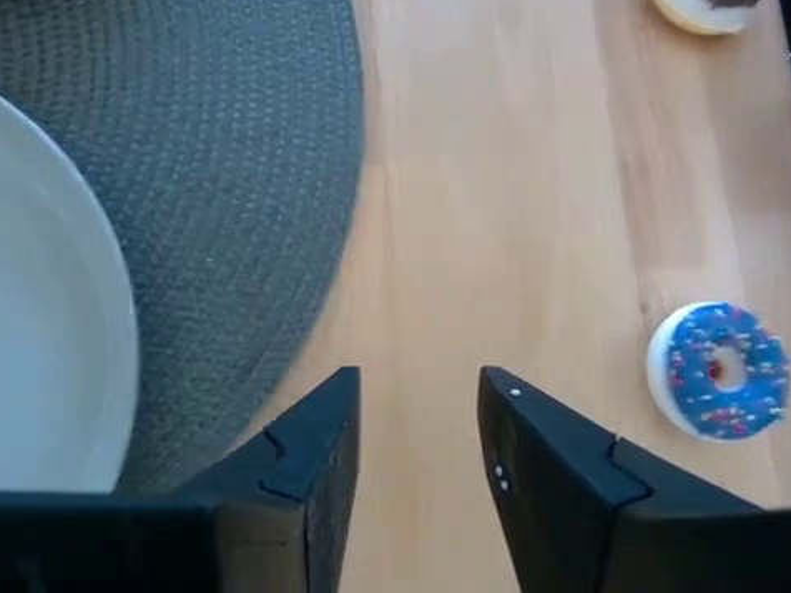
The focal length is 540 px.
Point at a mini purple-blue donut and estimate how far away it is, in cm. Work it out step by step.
Location: (718, 362)
Endpoints: (648, 372), (788, 372)
Size in pixels = 788 - 648 = 140 px
Actual size ≈ 4.9 cm
Depth = focal length × actual size / size in pixels = 540 × 4.9 / 140 = 18.9 cm
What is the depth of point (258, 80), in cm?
19.8
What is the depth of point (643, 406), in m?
0.202
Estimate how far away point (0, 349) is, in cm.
16.7
